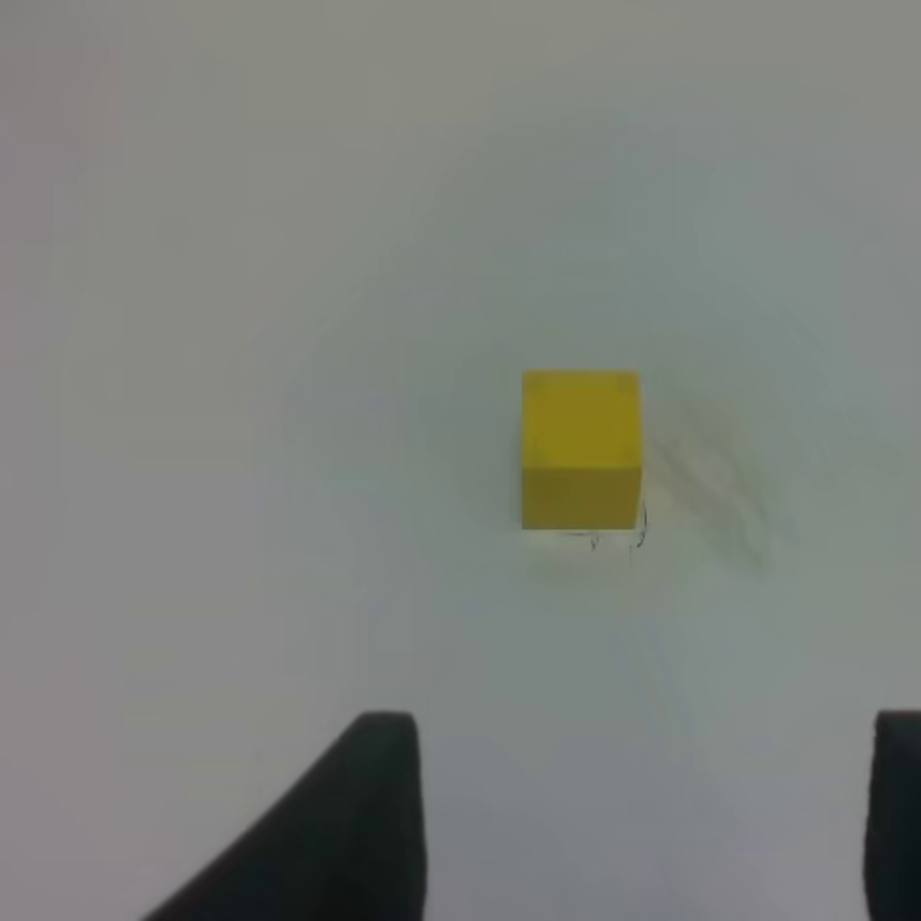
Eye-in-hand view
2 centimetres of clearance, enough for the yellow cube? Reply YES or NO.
NO
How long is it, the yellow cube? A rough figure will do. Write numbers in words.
five centimetres
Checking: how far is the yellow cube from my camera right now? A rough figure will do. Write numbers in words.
thirty-seven centimetres
